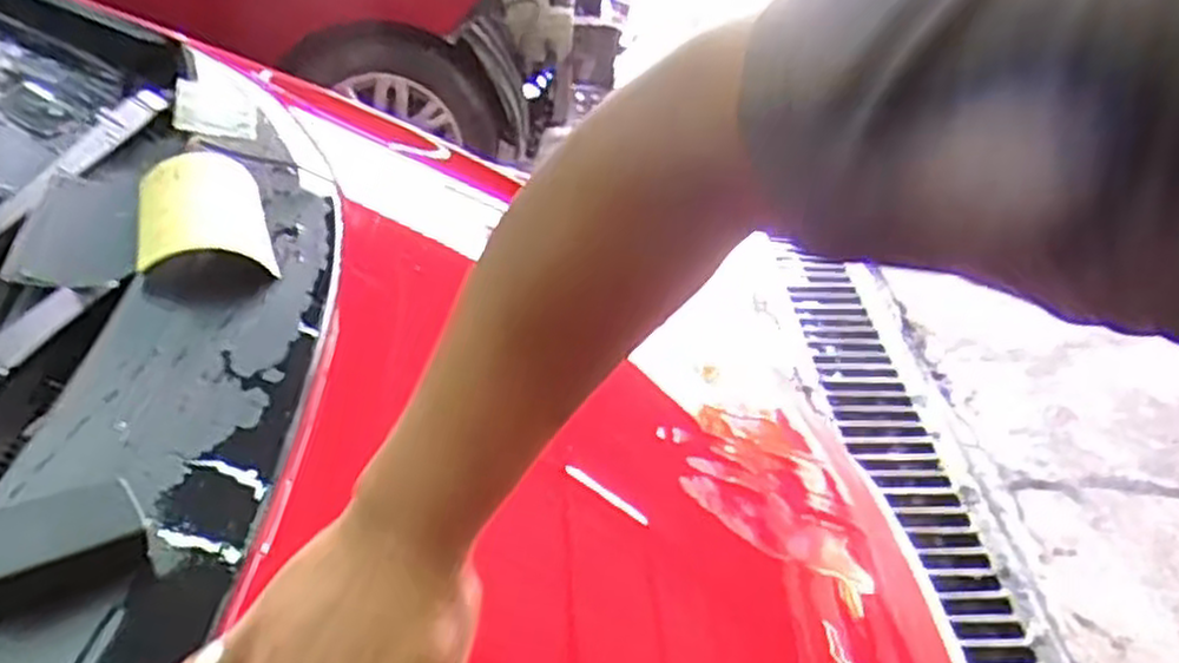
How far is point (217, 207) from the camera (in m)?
0.707
